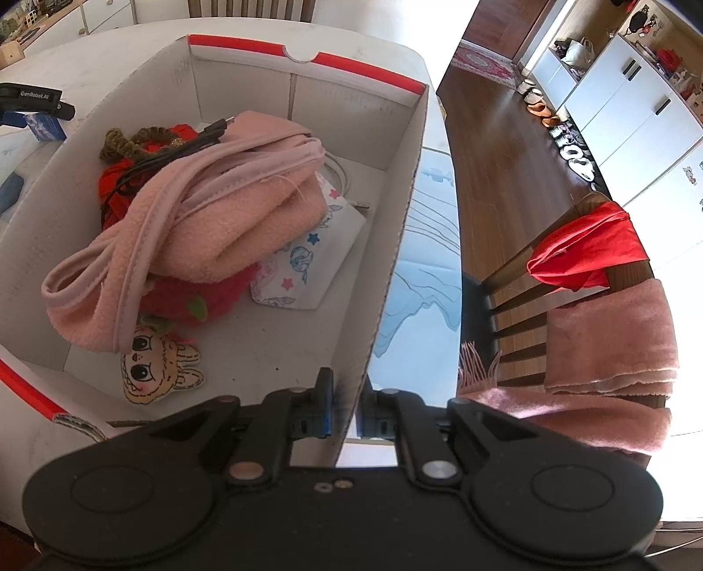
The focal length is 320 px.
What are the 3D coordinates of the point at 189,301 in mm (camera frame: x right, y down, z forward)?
(-94, 1, 182)

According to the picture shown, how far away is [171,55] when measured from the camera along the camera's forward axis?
0.586 ft

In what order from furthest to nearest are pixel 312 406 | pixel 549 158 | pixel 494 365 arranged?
pixel 549 158 → pixel 494 365 → pixel 312 406

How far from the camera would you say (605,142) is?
1360mm

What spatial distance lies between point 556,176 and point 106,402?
2.157 meters

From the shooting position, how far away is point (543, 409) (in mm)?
398

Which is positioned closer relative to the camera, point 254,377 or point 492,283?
point 254,377

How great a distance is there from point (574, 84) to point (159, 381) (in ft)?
8.907

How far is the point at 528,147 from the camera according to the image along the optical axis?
1.613 meters

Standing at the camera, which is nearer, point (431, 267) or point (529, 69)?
point (431, 267)

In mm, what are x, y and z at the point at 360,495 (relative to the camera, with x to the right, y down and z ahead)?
(3, 35, 51)

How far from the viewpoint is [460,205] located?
1291 millimetres

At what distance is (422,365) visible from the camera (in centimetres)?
23.6

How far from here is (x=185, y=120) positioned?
248 millimetres

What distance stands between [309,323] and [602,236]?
1.385 ft

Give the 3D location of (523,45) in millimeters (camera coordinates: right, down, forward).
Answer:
(1566, -2234, 1888)

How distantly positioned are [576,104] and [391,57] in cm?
218.0

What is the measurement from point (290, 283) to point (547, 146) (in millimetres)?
2230

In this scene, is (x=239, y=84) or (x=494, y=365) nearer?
(x=239, y=84)

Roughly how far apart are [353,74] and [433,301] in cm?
19.0

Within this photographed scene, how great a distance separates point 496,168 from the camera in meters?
1.446

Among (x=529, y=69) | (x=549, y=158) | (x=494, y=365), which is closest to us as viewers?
(x=494, y=365)

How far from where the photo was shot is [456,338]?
0.817 ft
